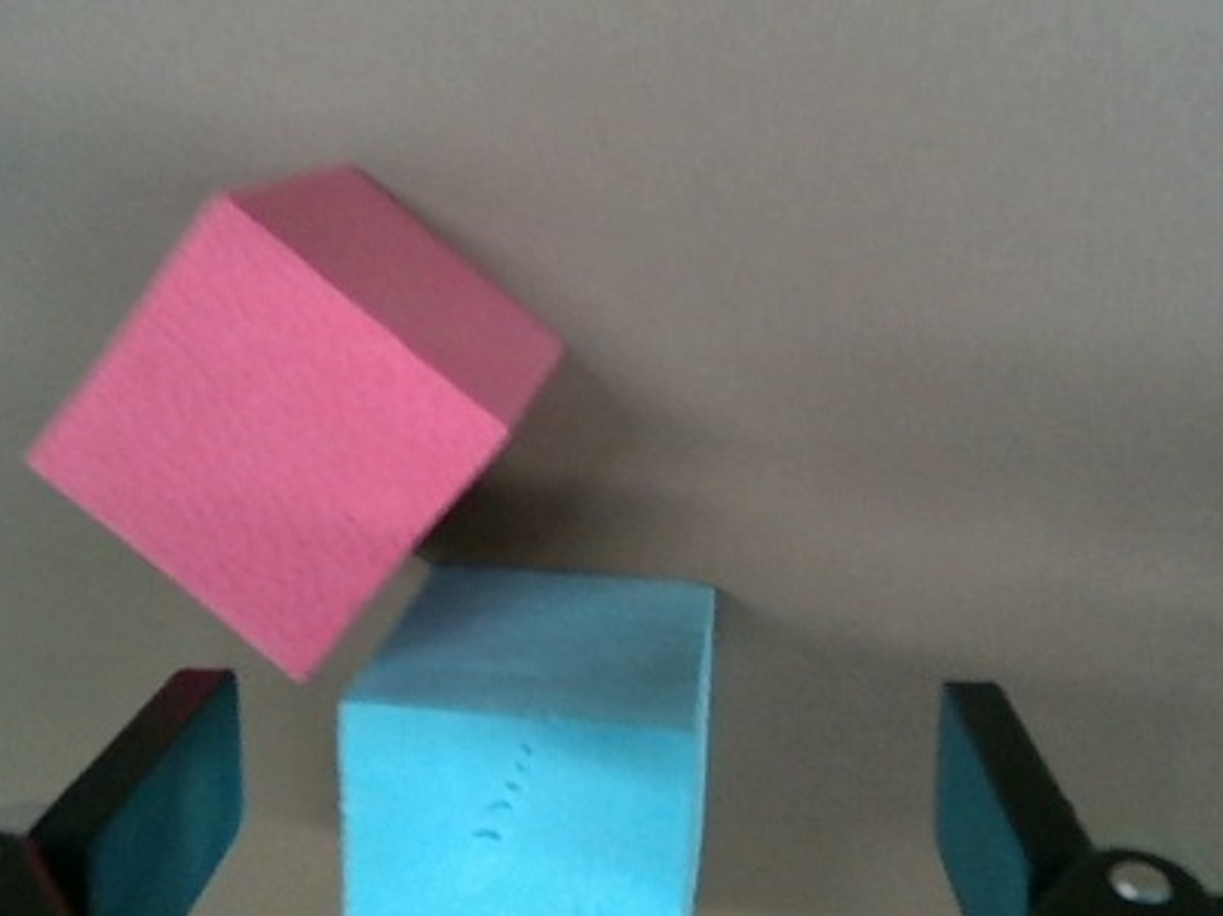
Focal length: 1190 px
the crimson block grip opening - 6cm
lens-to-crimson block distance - 19cm
